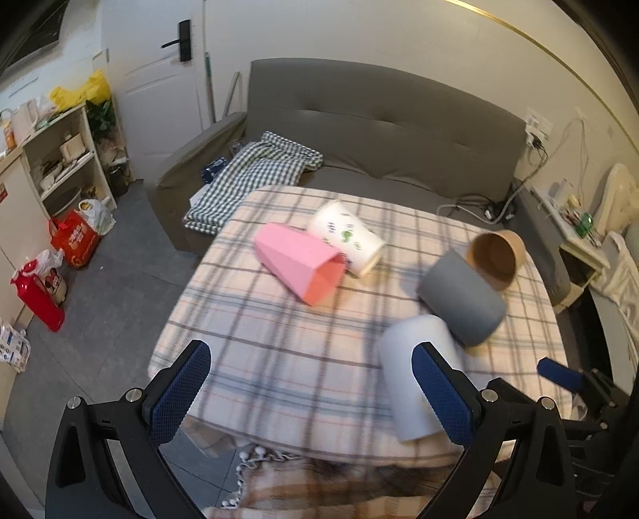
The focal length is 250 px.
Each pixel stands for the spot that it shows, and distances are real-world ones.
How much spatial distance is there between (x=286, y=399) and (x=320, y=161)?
87.9 centimetres

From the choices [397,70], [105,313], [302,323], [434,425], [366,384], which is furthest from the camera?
[105,313]

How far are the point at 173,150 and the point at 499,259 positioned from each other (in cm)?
165.7

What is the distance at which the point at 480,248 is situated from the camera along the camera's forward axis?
312mm

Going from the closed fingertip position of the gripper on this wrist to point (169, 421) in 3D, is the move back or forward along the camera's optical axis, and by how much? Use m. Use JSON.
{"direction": "back", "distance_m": 0.066}

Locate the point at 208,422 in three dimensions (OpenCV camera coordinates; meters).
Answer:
(-0.094, 0.138, 0.182)

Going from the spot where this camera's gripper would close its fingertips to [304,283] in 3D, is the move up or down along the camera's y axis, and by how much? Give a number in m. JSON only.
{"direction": "up", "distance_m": 0.025}

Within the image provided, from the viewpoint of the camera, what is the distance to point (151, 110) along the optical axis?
101.7 centimetres

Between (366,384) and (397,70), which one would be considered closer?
(366,384)

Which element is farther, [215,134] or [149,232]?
[149,232]

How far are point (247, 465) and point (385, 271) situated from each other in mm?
286

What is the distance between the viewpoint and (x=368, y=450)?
0.567ft

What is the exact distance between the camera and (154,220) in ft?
3.815

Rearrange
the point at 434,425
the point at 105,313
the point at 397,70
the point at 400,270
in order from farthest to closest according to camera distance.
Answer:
the point at 105,313, the point at 397,70, the point at 400,270, the point at 434,425

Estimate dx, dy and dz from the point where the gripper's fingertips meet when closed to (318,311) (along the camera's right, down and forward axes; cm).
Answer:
(0.9, 0.8, 13.8)

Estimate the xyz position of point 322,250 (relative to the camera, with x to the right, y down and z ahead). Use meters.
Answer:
(0.012, -0.022, 0.245)

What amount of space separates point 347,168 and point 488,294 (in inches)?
32.60

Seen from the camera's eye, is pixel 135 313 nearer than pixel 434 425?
No

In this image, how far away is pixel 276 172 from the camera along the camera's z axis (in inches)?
29.40

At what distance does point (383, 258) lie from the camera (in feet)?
1.076

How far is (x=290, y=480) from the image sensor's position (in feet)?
0.494

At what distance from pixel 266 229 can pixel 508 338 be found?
1.155 ft

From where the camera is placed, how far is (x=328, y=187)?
81.1 centimetres

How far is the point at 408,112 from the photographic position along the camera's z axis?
0.706 meters

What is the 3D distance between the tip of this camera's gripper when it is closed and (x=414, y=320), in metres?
0.116

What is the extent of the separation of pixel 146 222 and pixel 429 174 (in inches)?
56.60

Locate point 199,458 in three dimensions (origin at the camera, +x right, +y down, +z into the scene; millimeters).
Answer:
(-328, 547, 516)
